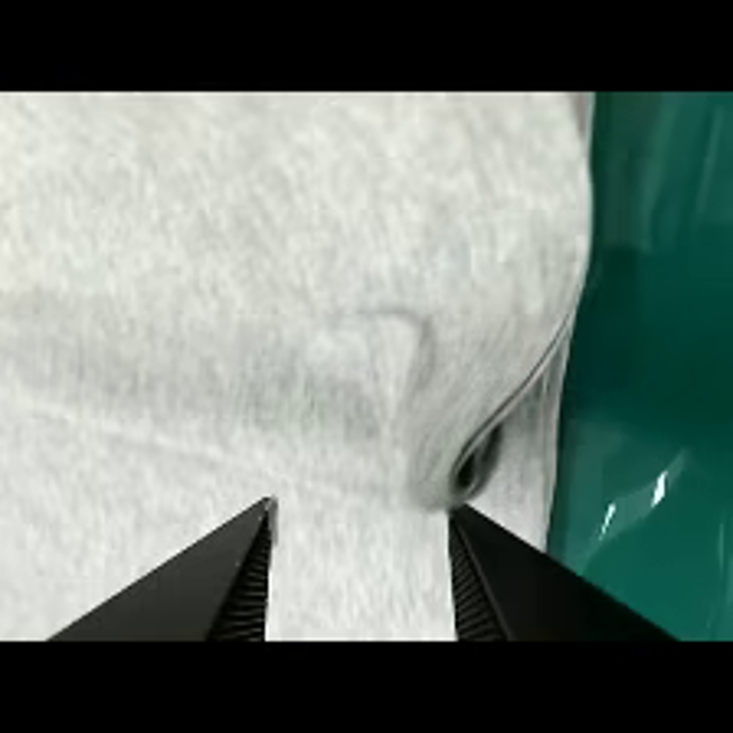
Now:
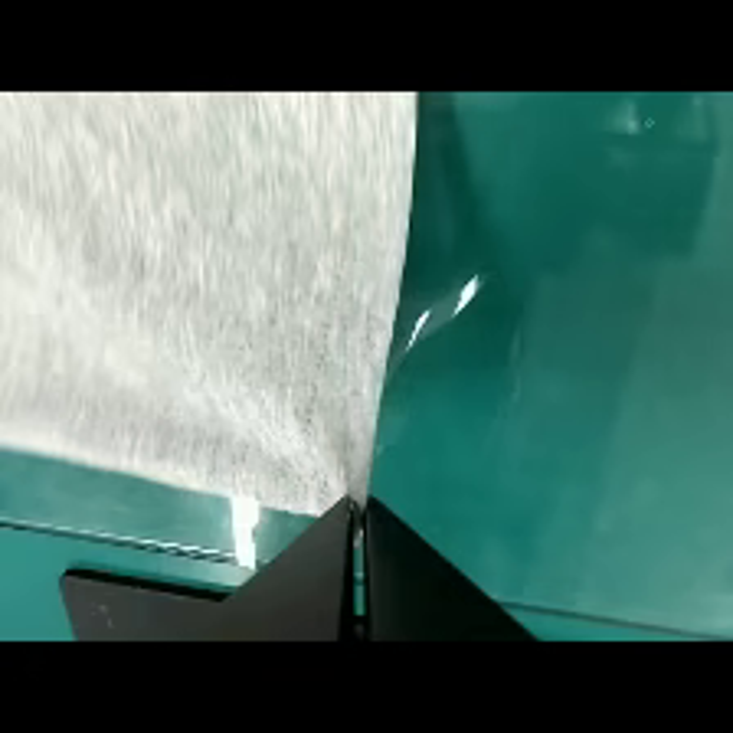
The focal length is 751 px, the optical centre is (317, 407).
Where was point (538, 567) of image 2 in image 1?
out of view
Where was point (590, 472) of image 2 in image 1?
out of view
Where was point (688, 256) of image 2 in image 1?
out of view
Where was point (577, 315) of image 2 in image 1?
out of view
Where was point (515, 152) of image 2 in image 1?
out of view
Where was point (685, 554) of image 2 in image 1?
out of view
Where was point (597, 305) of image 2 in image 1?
out of view
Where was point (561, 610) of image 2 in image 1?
out of view
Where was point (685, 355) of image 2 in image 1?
out of view
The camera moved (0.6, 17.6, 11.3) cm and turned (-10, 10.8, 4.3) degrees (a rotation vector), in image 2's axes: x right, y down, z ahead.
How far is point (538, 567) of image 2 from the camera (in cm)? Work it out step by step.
Match in image 1: out of view, so can't triangulate
Estimated depth ≈ 23.8 cm
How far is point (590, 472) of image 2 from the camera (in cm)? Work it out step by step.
Match in image 1: out of view, so can't triangulate
Estimated depth ≈ 21.2 cm
